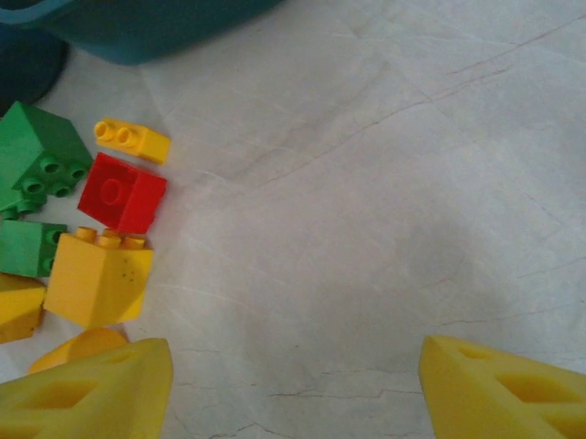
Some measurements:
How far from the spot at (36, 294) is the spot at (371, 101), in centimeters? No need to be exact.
Approximately 21 centimeters
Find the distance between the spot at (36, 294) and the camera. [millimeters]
Approximately 207 millimeters
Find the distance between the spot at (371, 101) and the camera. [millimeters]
Approximately 156 millimeters
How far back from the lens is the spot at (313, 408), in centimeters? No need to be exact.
Approximately 15 centimeters
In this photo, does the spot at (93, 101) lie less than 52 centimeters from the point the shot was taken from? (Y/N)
Y
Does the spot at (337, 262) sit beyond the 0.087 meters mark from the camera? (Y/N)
Y
